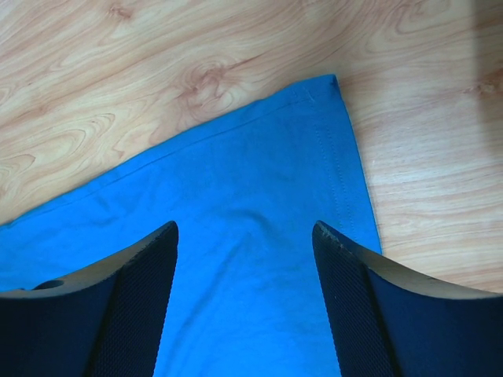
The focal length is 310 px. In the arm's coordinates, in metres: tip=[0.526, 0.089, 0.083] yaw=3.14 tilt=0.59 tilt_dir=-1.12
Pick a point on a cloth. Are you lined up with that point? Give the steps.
Cloth: at (245, 182)
Spot straight below the gripper: (272, 188)
Error right in the picture ≈ -0.018 m
Error up in the picture ≈ 0.003 m
Picture right, in the arm's axes = (cos(yaw), sin(yaw)) = (cos(3.14), sin(3.14)) = (-1.000, 0.002)
Picture up, in the arm's axes = (-sin(yaw), cos(yaw)) = (-0.002, -1.000)
Move = error right × picture right + error up × picture up = -0.018 × (-1.000, 0.002) + 0.003 × (-0.002, -1.000) = (0.018, -0.003) m
Goal = tip + move = (0.526, 0.089) + (0.018, -0.003) = (0.544, 0.086) m
Length of the move = √(0.018² + (-0.003)²) = 0.018 m
Lined up (within 0.02 m)? 0.018 < 0.02, so yes
